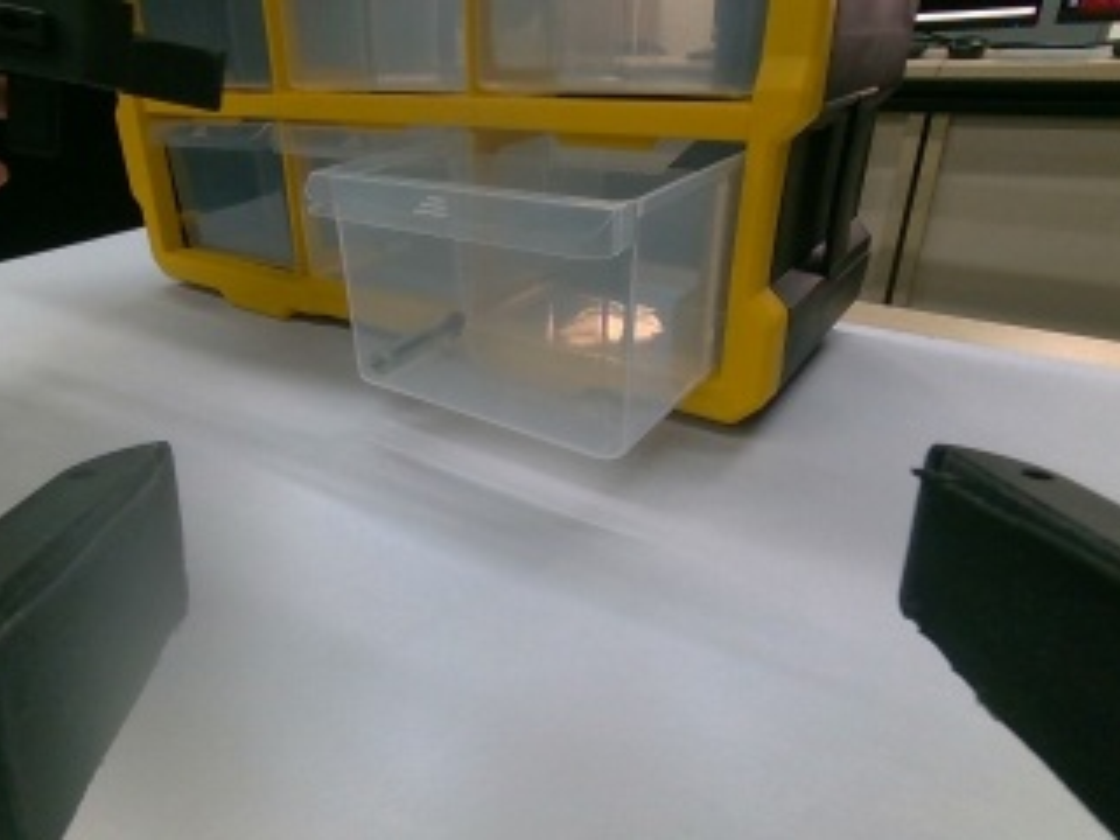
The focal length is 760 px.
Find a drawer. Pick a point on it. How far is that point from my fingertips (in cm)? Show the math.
Where the fingertips would meet: pixel (531, 463), depth ~ 11.2 cm
Drawer: pixel (537, 299), depth ~ 23.0 cm
Forward = object depth - fingertip depth = 23.0 - 11.2 = 11.8 cm
Right of the fingertips ~ 1.1 cm
Down from the fingertips ~ -4.3 cm
Distance = sqrt(forward**2 + right**2 + down**2) = sqrt(11.8**2 + 1.1**2 + (-4.3)**2) = 12.6 cm
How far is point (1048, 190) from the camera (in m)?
1.023
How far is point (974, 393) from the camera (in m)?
0.314
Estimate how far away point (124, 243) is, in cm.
60.3
